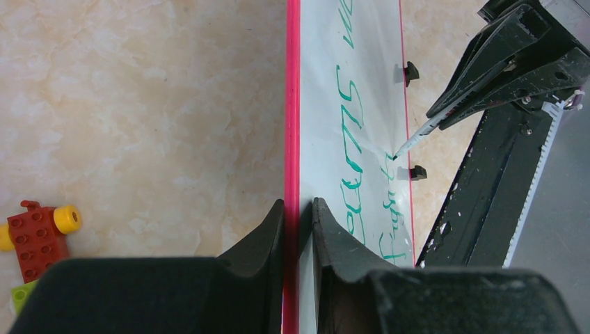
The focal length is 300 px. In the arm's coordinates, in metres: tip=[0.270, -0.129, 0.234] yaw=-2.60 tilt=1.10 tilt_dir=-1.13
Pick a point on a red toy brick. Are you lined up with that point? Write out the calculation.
Red toy brick: at (37, 238)
Spot straight below the gripper: (300, 206)
Gap right in the image ≈ -0.209 m
Gap up in the image ≈ -0.018 m
Image right, in the arm's axes = (cos(yaw), sin(yaw)) = (cos(-2.60), sin(-2.60)) = (-0.857, -0.516)
Image up, in the arm's axes = (-sin(yaw), cos(yaw)) = (0.516, -0.857)
Move = gap right × image right + gap up × image up = -0.209 × (-0.857, -0.516) + (-0.018) × (0.516, -0.857) = (0.170, 0.123) m
Target = tip + move = (0.270, -0.129) + (0.170, 0.123) = (0.440, -0.006) m
Distance to move = √(0.170² + 0.123²) = 0.210 m
Lined up (within 0.02 m)? 0.210 ≥ 0.02, so no
